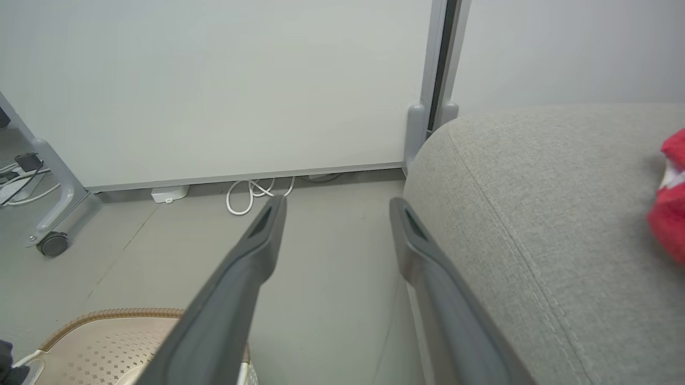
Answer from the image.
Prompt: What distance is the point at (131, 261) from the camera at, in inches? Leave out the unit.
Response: 24.2

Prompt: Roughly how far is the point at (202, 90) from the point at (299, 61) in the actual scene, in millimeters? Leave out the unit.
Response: 227

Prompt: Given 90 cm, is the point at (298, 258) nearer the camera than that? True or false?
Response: true

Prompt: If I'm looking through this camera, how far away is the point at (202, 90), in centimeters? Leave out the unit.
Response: 57.4

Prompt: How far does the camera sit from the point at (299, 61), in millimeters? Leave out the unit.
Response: 546

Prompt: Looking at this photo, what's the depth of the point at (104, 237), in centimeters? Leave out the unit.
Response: 67.7

